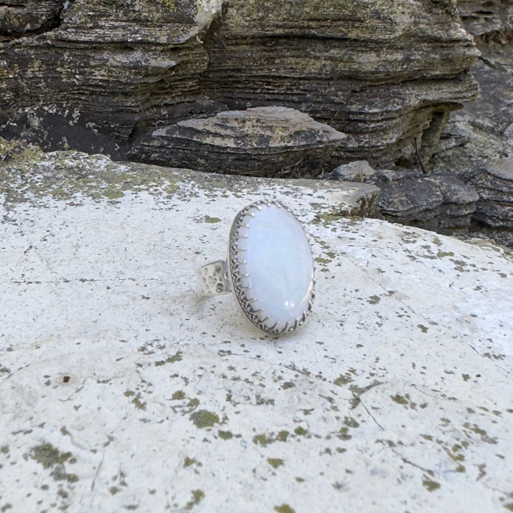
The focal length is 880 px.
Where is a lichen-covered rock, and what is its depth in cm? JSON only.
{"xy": [245, 143], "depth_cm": 29.4}
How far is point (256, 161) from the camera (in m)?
0.298
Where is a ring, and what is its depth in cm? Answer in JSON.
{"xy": [266, 268], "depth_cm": 17.8}
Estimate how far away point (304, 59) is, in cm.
30.5
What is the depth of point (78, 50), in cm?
26.8
